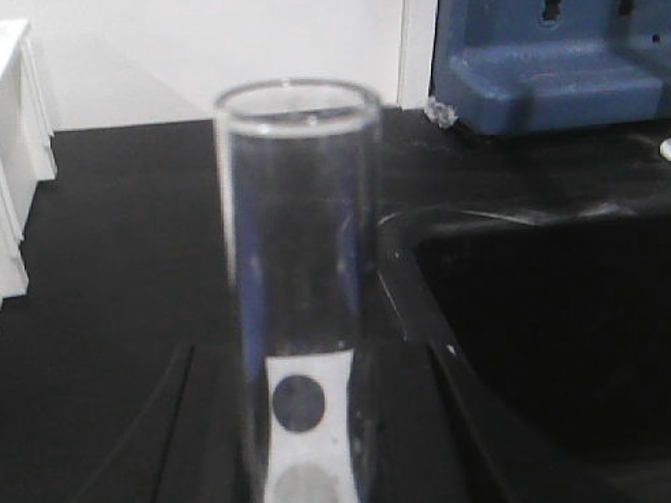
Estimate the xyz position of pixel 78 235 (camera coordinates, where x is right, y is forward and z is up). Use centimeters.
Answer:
(-16.6, 43.4, 1.0)

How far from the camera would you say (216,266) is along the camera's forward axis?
40.8 cm

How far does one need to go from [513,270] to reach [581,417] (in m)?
0.17

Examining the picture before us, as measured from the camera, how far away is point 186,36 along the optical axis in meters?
0.54

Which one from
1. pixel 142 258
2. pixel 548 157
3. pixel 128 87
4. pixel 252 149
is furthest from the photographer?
pixel 128 87

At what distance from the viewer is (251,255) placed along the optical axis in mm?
95

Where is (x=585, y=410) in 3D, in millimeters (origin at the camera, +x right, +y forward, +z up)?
(194, 547, -123)

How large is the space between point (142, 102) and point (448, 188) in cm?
27.0

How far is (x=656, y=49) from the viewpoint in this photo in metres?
0.58

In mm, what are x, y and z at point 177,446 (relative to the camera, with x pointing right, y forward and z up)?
(-20, 87, -25)

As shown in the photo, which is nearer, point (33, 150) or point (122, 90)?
point (33, 150)

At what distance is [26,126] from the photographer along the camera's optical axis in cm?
44.6

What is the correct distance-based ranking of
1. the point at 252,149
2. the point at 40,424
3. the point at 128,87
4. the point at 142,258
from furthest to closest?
the point at 128,87, the point at 142,258, the point at 40,424, the point at 252,149

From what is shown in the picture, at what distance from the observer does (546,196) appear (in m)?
0.47

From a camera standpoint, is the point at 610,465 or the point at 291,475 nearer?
the point at 291,475

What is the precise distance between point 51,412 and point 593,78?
1.461 feet

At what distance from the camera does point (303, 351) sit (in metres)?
0.10

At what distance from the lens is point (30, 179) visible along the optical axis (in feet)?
1.52

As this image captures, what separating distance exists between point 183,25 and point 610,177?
34.7cm

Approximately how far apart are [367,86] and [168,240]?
0.25 m

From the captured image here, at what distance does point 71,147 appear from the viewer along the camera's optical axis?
536 mm

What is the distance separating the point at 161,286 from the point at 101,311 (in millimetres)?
36

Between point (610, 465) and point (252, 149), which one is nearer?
point (252, 149)
